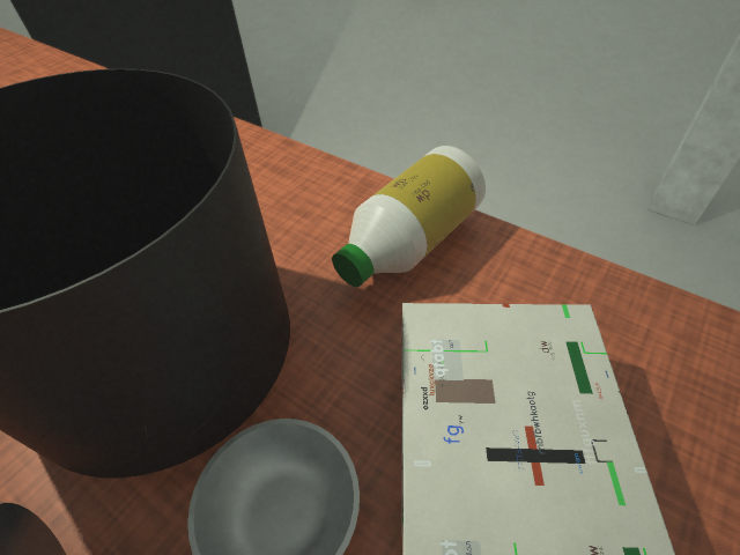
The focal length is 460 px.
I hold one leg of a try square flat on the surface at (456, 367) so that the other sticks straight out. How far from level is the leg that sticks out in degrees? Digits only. 90
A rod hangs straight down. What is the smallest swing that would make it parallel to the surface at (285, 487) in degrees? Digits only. 90
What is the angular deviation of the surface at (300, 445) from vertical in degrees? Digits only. 37
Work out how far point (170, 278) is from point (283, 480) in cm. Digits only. 14.4
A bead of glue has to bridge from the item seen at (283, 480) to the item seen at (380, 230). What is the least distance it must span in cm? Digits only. 10.7
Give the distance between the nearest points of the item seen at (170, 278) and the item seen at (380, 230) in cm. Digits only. 4.1
